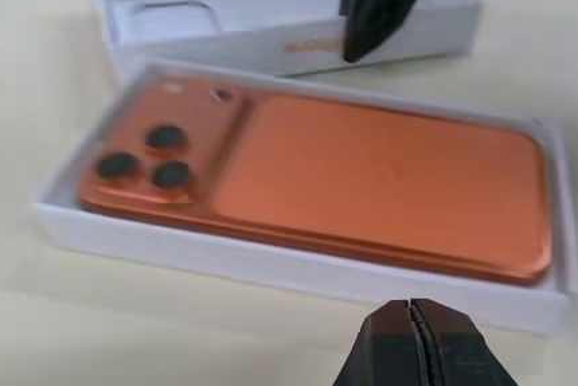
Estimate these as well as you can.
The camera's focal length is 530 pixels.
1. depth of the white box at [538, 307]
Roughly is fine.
Roughly 17 cm from the viewpoint.
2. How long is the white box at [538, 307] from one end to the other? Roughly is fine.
My estimate is 18 cm.
